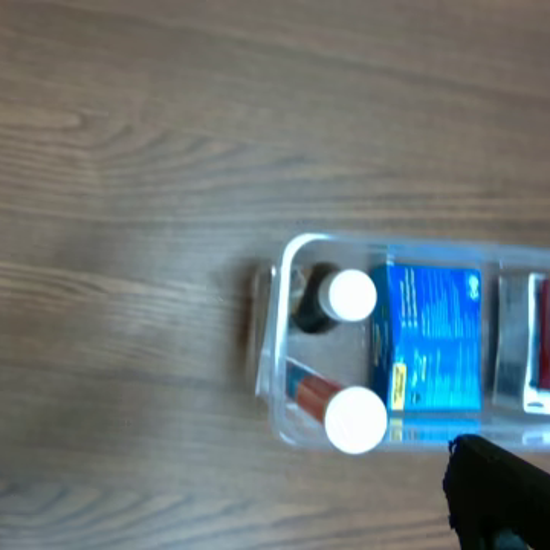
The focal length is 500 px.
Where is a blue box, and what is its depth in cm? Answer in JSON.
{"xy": [425, 358], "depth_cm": 37.4}
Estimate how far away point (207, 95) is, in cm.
39.9
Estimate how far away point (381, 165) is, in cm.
42.0
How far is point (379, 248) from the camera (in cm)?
31.9
